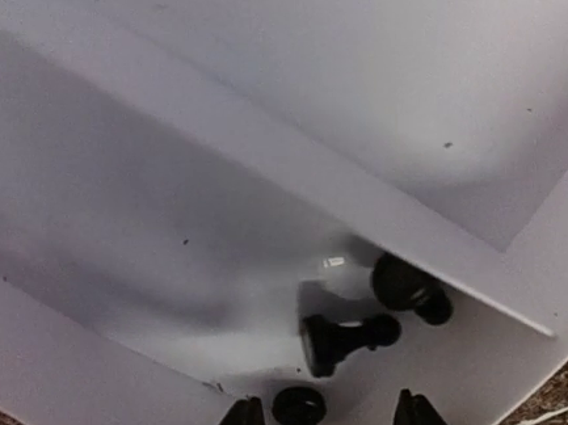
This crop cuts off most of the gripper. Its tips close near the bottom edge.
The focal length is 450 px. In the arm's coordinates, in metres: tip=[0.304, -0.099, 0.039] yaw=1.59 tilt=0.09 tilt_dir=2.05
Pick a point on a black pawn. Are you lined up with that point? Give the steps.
Black pawn: pixel (298, 405)
Going straight down, the gripper lands at: (325, 369)
Gap right in the picture ≈ -0.008 m
Gap up in the picture ≈ -0.019 m
Picture right, in the arm's axes = (cos(yaw), sin(yaw)) = (cos(1.59), sin(1.59)) = (-0.019, 1.000)
Picture up, in the arm's axes = (-sin(yaw), cos(yaw)) = (-1.000, -0.019)
Move = gap right * picture right + gap up * picture up = -0.008 * (-0.019, 1.000) + (-0.019) * (-1.000, -0.019) = (0.019, -0.008) m
Target = tip + move = (0.304, -0.099) + (0.019, -0.008) = (0.323, -0.107) m
Length of the move = sqrt(0.019^2 + (-0.008)^2) = 0.021 m
Lined up (within 0.02 m)? 0.021 >= 0.02, so no
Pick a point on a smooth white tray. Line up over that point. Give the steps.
Smooth white tray: pixel (207, 85)
Going straight down, the gripper lands at: (325, 369)
Gap right in the picture ≈ -0.022 m
Gap up in the picture ≈ 0.070 m
Picture right, in the arm's axes = (cos(yaw), sin(yaw)) = (cos(1.59), sin(1.59)) = (-0.019, 1.000)
Picture up, in the arm's axes = (-sin(yaw), cos(yaw)) = (-1.000, -0.019)
Move = gap right * picture right + gap up * picture up = -0.022 * (-0.019, 1.000) + 0.070 * (-1.000, -0.019) = (-0.070, -0.023) m
Target = tip + move = (0.304, -0.099) + (-0.070, -0.023) = (0.234, -0.122) m
Length of the move = sqrt((-0.070)^2 + (-0.023)^2) = 0.074 m
Lined up before moving (within 0.02 m)? 0.074 >= 0.02, so no
